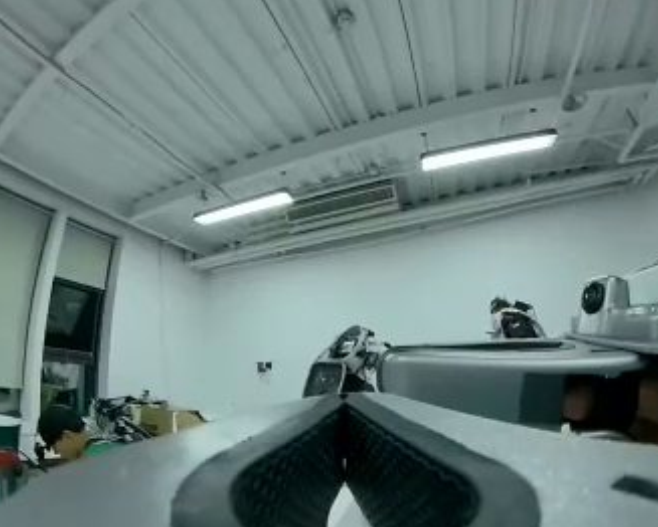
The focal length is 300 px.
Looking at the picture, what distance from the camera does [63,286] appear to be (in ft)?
9.276

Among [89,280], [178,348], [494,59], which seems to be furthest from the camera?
[178,348]

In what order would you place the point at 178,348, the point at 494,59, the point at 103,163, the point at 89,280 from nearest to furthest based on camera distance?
1. the point at 494,59
2. the point at 103,163
3. the point at 89,280
4. the point at 178,348

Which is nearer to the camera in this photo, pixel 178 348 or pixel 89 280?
pixel 89 280

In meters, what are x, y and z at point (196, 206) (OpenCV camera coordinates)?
(-1.643, -0.698, 3.549)

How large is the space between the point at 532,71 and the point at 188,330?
197.88 inches

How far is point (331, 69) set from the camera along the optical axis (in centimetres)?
194.2

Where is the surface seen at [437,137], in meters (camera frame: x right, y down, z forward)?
(1.042, -1.205, 2.673)

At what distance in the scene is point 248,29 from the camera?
157.8cm

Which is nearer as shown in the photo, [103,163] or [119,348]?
[103,163]

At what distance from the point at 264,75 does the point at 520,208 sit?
323.3 cm

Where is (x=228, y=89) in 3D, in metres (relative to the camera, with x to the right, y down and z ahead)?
(-0.769, -1.309, 2.035)

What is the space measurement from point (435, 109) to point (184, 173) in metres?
2.556

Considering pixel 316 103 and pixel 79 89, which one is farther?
pixel 316 103

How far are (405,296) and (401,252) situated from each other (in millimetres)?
572

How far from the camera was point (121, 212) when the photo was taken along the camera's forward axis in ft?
10.731

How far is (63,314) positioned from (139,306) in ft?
3.104

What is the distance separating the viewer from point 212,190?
2.946 meters

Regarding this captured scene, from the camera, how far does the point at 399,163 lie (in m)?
3.036

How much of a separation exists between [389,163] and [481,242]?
1541 millimetres

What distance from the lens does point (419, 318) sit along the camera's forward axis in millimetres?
3514

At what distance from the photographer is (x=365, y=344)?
2350mm

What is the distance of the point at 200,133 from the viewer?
2447mm
